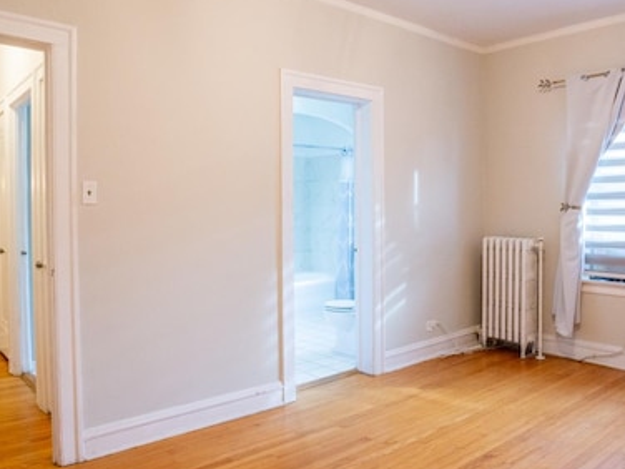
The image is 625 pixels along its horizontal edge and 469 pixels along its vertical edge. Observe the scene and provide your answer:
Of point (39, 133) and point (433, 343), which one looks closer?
point (39, 133)

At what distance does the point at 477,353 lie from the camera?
4.47 meters

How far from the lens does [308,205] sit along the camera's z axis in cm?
680

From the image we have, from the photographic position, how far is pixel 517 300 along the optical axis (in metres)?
4.26

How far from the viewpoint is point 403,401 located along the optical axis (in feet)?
11.2

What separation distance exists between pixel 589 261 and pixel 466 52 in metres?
2.06

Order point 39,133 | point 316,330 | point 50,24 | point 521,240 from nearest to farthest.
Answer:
point 50,24
point 39,133
point 521,240
point 316,330

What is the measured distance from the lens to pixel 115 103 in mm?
2773

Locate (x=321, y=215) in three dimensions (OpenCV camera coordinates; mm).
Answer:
(128, -244, 6640)

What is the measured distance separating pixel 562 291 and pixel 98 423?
336 cm

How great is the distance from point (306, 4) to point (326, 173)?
124 inches

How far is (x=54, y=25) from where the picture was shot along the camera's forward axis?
259cm

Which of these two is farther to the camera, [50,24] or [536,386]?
[536,386]

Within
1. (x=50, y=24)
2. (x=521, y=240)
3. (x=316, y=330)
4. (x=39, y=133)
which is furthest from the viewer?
(x=316, y=330)

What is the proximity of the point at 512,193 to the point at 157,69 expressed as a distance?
310 centimetres

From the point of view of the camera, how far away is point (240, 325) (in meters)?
3.26

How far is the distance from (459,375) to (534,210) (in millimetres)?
1541

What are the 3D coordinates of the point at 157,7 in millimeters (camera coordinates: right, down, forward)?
(-820, -1211, 2874)

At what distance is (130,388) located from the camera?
2887mm

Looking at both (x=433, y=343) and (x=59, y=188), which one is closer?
(x=59, y=188)

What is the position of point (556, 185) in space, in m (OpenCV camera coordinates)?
(2.00, -0.40, 4.20)

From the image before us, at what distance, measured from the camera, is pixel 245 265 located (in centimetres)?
326

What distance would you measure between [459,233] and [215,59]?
8.36ft
